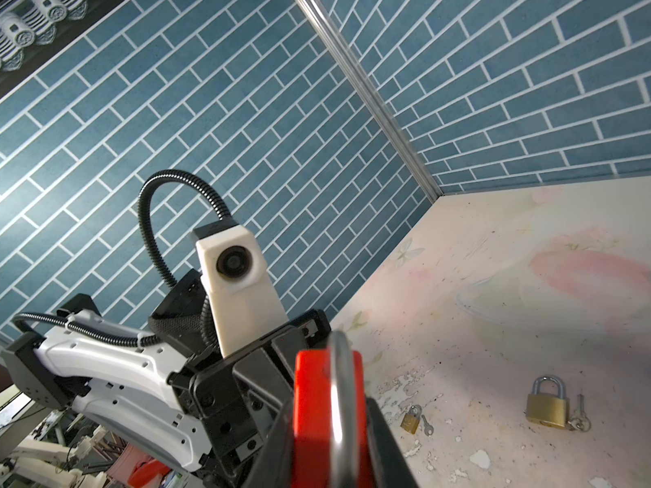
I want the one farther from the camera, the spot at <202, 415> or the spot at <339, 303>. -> spot at <339, 303>
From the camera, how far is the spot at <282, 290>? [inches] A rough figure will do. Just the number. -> 31
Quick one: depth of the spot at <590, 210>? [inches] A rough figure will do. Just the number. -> 17
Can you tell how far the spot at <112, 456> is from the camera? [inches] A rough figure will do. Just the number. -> 35
